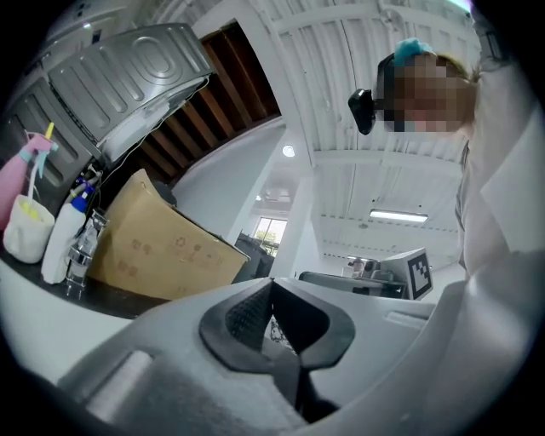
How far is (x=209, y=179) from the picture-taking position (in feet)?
4.66

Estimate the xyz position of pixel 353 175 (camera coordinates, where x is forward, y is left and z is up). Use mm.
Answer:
(1951, -1408, 714)

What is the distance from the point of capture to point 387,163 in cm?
132.6

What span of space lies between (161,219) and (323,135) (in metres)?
2.02

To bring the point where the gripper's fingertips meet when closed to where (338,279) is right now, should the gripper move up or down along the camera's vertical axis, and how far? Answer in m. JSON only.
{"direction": "down", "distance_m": 0.027}

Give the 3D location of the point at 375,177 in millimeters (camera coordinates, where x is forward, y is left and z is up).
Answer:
(1787, -1759, 673)

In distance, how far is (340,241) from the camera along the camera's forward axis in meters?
4.44

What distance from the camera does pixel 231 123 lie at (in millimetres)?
1443

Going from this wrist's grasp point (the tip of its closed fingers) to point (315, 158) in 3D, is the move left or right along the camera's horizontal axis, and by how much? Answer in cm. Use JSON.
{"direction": "right", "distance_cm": 64.9}

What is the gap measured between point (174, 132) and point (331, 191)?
111.28 inches

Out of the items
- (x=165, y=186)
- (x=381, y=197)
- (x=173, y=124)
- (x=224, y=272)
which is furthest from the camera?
(x=381, y=197)

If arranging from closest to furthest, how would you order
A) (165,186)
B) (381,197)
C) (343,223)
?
(165,186) < (381,197) < (343,223)

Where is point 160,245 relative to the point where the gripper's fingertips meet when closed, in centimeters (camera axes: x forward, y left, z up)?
(18.5, 32.5, -2.8)

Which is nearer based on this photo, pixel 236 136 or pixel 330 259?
pixel 236 136

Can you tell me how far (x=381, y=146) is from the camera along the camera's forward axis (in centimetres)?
134.1

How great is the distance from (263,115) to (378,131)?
1500mm

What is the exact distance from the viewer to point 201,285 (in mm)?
426

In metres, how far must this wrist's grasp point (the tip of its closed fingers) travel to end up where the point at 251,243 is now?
1.12

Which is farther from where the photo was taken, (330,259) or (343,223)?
(330,259)

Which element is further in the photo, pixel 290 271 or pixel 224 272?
pixel 290 271

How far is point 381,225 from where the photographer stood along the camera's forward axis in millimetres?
2735

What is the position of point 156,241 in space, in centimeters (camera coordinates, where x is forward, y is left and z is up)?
(28.4, 32.1, -6.7)

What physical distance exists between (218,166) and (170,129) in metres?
0.82

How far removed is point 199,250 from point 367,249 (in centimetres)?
563.0

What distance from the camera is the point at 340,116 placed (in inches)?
49.36

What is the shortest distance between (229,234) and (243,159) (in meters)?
0.92

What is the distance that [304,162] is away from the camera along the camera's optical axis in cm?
181.9
